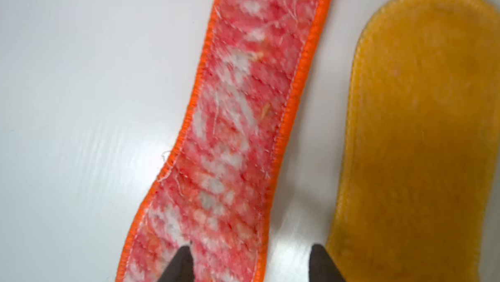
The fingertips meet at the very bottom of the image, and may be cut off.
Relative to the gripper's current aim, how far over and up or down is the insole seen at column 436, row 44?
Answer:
right by 3.0 in and up by 2.2 in
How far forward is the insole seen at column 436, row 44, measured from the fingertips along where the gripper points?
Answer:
roughly 2.0 in
